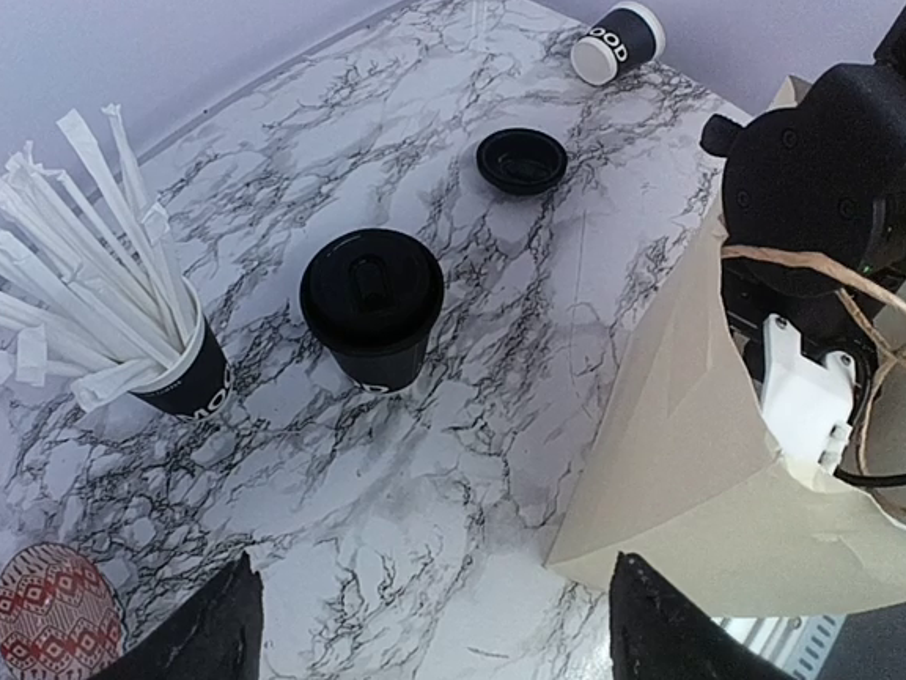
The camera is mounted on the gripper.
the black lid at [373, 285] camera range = 313 mm
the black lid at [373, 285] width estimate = 86 mm
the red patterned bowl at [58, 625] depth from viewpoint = 289 mm
